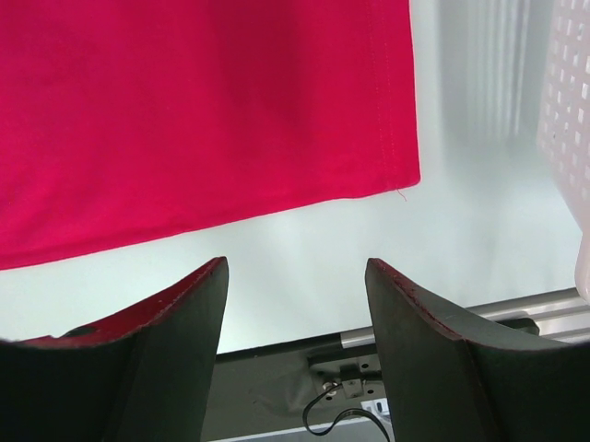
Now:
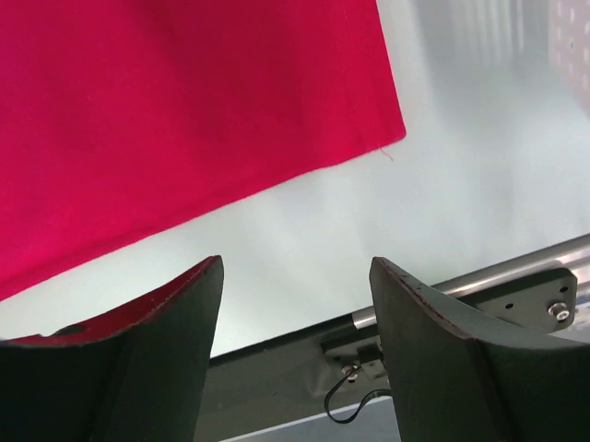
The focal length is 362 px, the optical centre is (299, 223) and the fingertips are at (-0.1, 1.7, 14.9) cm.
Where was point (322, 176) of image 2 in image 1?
[344, 205]
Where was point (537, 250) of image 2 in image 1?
[509, 300]
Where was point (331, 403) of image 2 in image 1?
[309, 417]
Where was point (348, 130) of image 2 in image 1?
[373, 169]
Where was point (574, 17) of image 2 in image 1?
[558, 117]
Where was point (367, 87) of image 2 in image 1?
[395, 137]
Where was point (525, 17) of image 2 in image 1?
[522, 110]
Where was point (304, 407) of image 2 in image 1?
[281, 419]
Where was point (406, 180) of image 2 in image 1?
[413, 219]
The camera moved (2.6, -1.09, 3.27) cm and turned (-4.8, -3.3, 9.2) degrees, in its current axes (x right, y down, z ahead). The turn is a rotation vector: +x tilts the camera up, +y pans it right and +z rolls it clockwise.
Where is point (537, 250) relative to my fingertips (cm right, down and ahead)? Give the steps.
In image 1: (509, 300)
Lens distortion: small
Without the rotation = (509, 300) rotated by (4.8, 3.3, -9.2) degrees = (543, 234)
Shift in y = 234 - 250 = -16 px
Pixels from centre = 234 - 223 = 11 px
Depth = (focal length · move down - pixels from centre · move ahead) / shift = (362 · (-1.09) - 11 · 3.27) / (-16) = (-394.58 - 35.97) / (-16) = -430.55 / (-16) = 26.9 cm
Right of the camera ≈ 18.0 cm
Down from the camera ≈ 2.1 cm
From the fingertips = (right, down, depth) - fingertips = (18.0, 2.1, 26.9) - (-0.1, 1.7, 14.9) = (18.1, 0.4, 12.0) cm
Between the fingers? no
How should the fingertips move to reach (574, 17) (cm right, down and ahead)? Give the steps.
In image 1: (558, 117)
Lens distortion: small, but there's too little parallax to triangulate reliably
Estimated depth ≈ 14.2 cm
Right of the camera ≈ 10.9 cm
Down from the camera ≈ -8.2 cm
From the fingertips = (right, down, depth) - fingertips = (10.9, -8.2, 14.2) - (-0.1, 1.7, 14.9) = (11.0, -9.9, -0.7) cm
Between the fingers? no
